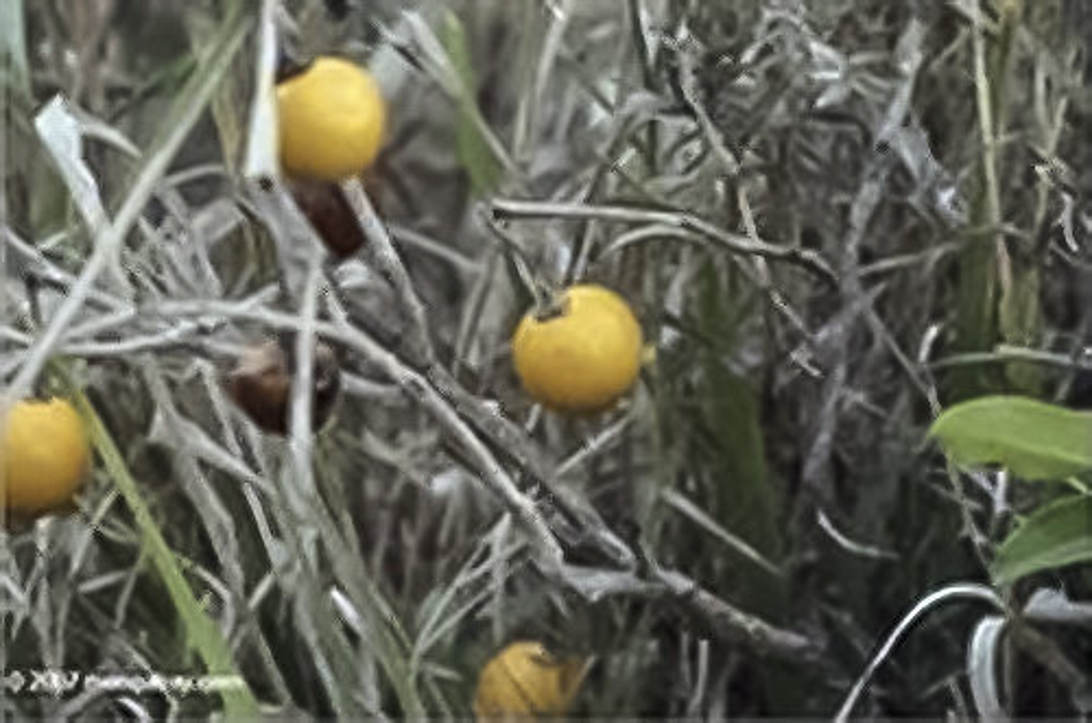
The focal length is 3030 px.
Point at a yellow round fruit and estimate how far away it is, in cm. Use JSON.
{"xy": [579, 350], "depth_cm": 29.5}
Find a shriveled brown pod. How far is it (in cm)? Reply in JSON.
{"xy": [276, 383], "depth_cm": 29.2}
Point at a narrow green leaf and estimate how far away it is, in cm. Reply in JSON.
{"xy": [468, 112], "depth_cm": 30.2}
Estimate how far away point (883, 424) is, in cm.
31.4
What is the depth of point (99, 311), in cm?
29.2
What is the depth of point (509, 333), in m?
0.302
